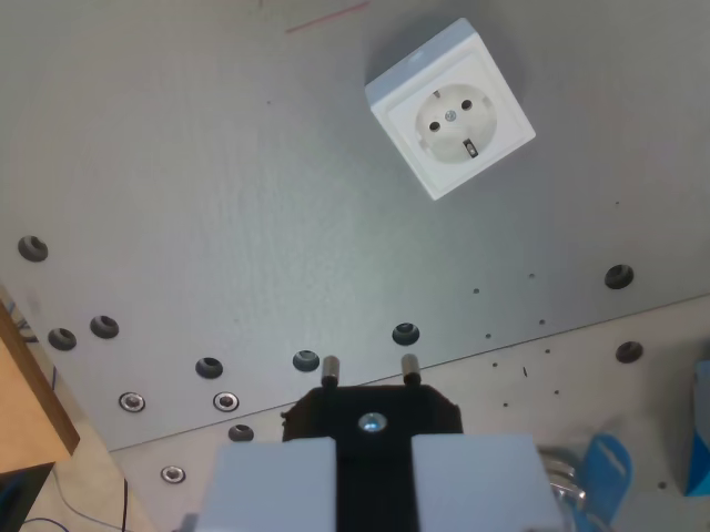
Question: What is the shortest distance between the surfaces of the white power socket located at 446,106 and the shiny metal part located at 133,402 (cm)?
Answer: 25

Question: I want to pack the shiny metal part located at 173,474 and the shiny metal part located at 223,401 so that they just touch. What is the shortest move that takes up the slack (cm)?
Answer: 6

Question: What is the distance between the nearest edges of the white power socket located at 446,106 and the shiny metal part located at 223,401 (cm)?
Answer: 20

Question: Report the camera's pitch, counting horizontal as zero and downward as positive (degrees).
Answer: 64

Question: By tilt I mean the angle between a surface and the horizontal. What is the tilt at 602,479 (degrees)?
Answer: 70

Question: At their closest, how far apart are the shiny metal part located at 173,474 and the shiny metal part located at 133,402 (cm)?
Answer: 5

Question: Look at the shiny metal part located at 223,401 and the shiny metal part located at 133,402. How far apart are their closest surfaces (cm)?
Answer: 5

